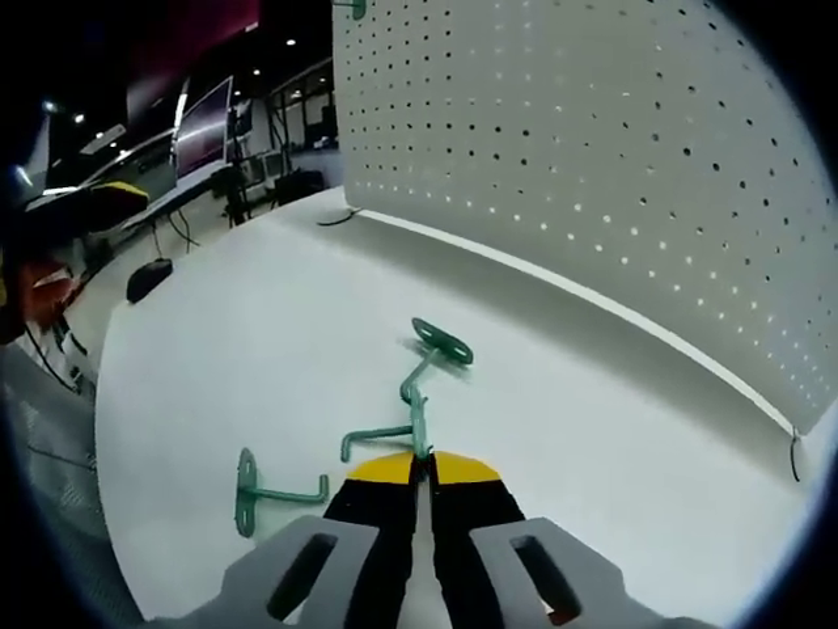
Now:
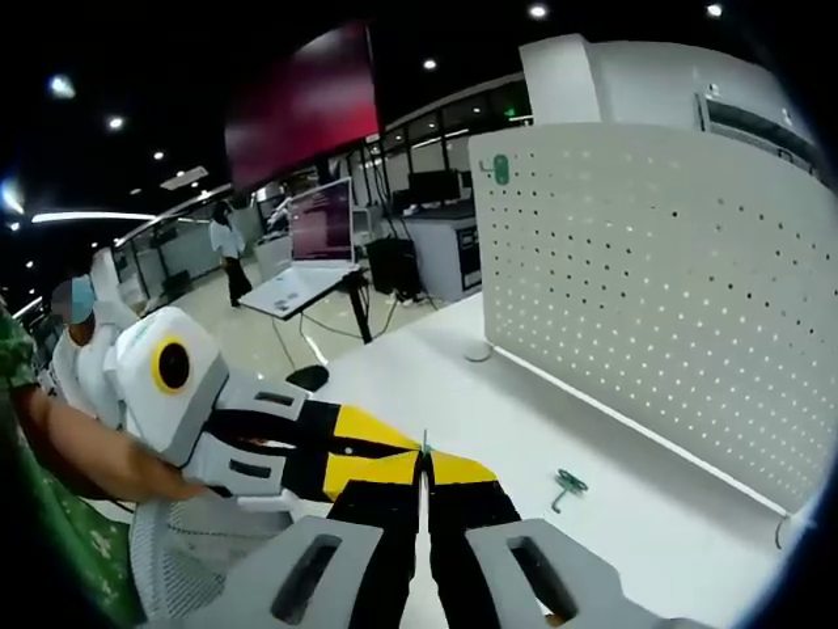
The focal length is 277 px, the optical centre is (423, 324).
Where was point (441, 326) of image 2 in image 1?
[304, 203]
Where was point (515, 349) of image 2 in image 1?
[379, 205]
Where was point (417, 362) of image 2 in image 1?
[264, 236]
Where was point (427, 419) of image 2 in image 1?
[249, 284]
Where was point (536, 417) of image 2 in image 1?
[394, 266]
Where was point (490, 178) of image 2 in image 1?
[348, 19]
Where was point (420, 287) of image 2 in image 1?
hidden
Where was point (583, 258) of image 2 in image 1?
[442, 54]
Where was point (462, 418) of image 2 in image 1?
[291, 276]
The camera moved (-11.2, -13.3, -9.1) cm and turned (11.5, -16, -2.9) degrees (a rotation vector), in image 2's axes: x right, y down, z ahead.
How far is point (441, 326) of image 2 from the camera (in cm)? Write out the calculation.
Match in image 1: (304, 203)
Lens distortion: too large to triangulate
Depth ≈ 60.8 cm
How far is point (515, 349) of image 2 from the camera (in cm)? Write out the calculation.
Match in image 1: (379, 205)
Lens distortion: too large to triangulate
Depth ≈ 45.7 cm
